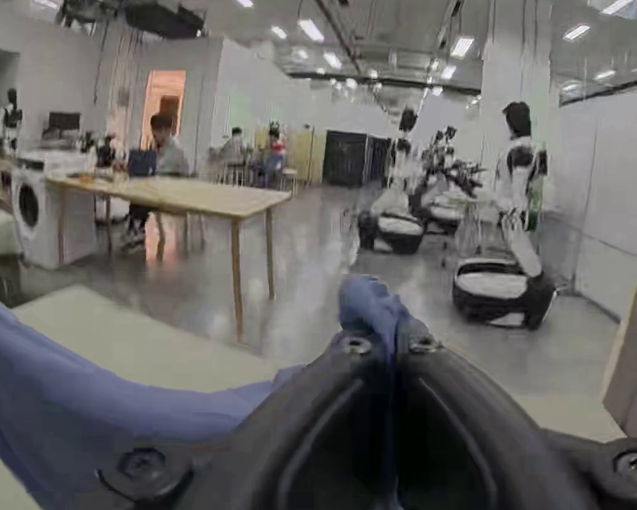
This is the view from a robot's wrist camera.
Range to point <613, 229>? Roughly is fine. Don't use digits. Two hundred five centimetres.
Of the two, point <419, 229> and point <276, 154>, which is closest to the camera? Point <419, 229>.
Find the distance between point <317, 261> and the camera. Roughly is fine. Don't use digits. Three hundred fifty centimetres.
Point <625, 400> — depth? Roughly is fine. Don't use digits. Sixty-six centimetres.
What distance separates point <117, 209> from the camera? Roughly is fine. Don't use digits. Three hundred sixty-nine centimetres.
